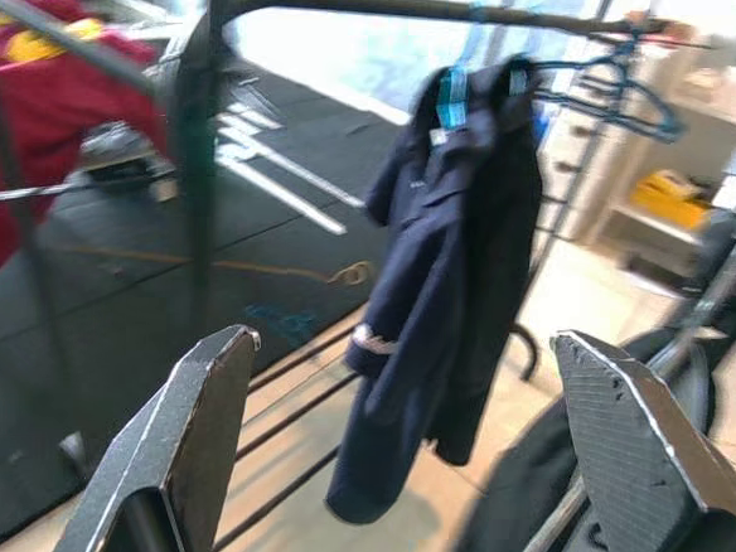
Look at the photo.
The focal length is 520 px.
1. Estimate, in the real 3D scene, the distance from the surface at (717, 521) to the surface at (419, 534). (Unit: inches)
Approx. 39.8 in
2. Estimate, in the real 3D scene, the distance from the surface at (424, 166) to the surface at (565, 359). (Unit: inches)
Approx. 22.8 in
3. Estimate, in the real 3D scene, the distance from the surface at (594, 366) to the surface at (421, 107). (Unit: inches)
Approx. 24.8 in
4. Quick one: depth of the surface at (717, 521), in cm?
Approx. 6.3 cm
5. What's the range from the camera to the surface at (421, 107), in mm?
Approx. 674 mm
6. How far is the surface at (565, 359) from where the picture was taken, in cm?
Approx. 10.5 cm
